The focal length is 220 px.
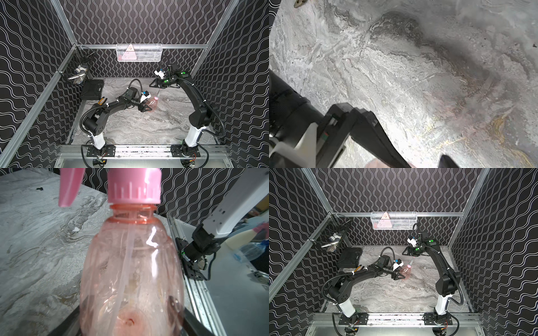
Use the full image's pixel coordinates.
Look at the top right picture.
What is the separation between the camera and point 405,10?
1.295 feet

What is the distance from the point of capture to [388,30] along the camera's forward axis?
1.355 feet

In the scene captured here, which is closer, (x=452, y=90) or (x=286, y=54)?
(x=452, y=90)

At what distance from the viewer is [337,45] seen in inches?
18.92

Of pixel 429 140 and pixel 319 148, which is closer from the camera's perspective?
pixel 319 148

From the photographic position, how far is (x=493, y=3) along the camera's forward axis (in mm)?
327

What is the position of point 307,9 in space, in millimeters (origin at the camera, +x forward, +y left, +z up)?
(538, 259, 185)

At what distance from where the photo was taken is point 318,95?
1.684 feet

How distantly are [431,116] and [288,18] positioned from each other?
484mm

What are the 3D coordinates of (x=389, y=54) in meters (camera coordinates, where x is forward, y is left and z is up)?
(0.412, 0.028, 0.052)

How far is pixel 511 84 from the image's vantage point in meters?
0.32

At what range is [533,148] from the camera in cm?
31.6

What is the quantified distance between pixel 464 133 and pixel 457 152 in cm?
2.8

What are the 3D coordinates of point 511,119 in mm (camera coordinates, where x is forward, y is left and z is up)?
(325, -132, -37)

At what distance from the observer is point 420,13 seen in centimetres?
38.2

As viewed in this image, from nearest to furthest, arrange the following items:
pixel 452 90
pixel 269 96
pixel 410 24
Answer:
1. pixel 269 96
2. pixel 452 90
3. pixel 410 24

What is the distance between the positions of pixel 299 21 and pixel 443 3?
40.0cm

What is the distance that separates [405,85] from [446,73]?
74mm

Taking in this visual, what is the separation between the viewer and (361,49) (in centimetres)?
44.7

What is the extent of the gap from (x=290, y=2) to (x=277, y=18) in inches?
2.97

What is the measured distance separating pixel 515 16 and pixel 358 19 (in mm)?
280

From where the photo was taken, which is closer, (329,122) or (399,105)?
(329,122)

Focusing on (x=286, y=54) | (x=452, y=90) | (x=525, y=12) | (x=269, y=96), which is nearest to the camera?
(x=269, y=96)
